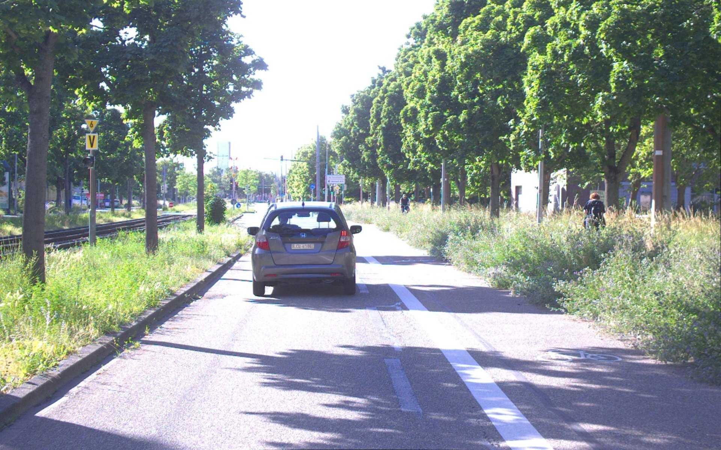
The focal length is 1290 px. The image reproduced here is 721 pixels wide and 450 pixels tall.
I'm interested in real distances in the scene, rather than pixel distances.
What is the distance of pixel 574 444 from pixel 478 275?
1801cm

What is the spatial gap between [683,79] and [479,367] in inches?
591

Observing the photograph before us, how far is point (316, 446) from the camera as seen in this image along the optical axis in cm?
815

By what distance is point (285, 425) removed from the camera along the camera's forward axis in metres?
8.93

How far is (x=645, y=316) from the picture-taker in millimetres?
13784

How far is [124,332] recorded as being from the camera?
13695mm

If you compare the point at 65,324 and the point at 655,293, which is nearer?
the point at 65,324

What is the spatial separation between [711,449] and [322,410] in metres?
2.84

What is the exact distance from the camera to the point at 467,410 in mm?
9610

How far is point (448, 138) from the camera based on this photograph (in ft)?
174

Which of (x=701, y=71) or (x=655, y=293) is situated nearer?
(x=655, y=293)

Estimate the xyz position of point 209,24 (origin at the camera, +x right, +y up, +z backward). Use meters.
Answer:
(-2.90, 3.81, -25.09)

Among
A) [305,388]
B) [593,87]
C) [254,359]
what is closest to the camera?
[305,388]

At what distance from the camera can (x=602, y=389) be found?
34.4ft

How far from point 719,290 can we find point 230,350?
4.99m

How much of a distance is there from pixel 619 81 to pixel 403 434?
19.9 m

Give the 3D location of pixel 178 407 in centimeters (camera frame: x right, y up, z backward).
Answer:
(-135, -140, -967)

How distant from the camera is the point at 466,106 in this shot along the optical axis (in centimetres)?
5061

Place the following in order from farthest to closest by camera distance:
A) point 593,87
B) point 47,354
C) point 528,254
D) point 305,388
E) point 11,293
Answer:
1. point 593,87
2. point 528,254
3. point 11,293
4. point 47,354
5. point 305,388

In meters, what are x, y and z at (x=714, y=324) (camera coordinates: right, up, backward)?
(3.11, -0.91, -11.24)

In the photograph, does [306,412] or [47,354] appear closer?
[306,412]

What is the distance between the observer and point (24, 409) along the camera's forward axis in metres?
8.99

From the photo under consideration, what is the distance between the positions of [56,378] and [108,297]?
588 centimetres
